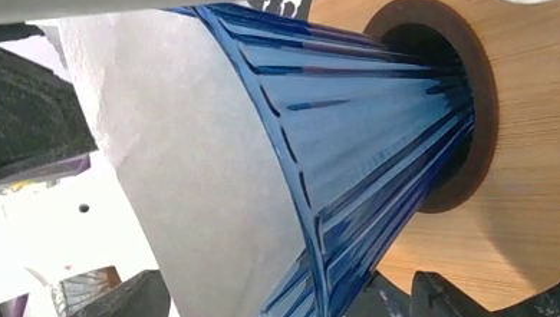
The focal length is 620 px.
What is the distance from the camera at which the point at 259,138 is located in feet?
0.381

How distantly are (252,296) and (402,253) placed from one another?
0.086 meters

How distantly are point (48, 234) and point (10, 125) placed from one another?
26.0 cm

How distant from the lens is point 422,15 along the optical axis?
0.166 meters

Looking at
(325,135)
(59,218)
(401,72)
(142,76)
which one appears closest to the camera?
(142,76)

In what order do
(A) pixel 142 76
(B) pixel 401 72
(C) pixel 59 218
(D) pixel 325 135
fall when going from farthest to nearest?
(C) pixel 59 218
(B) pixel 401 72
(D) pixel 325 135
(A) pixel 142 76

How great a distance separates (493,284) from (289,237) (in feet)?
0.228

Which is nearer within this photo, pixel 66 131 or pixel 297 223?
pixel 297 223

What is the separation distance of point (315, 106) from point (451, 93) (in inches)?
2.13

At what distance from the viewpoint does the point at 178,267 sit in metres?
0.107

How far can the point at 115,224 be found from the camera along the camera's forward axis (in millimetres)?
402

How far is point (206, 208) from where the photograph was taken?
0.110 meters

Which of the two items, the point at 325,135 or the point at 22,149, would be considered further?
the point at 22,149

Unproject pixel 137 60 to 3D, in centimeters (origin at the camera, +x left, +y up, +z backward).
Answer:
(2.4, 1.6, -10.7)

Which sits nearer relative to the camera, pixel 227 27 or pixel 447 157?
pixel 227 27

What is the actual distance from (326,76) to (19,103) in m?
0.074

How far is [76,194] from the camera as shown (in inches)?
16.01

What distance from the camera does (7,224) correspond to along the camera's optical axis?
395mm

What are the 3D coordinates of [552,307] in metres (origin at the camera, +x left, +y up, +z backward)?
(-0.146, -0.080, -0.319)

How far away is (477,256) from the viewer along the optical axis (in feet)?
0.535

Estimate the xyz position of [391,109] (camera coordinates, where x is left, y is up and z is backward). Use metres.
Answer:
(-0.026, 0.011, -0.147)

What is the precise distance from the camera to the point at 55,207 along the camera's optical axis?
1.317 ft

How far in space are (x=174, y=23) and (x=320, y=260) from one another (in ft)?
0.170
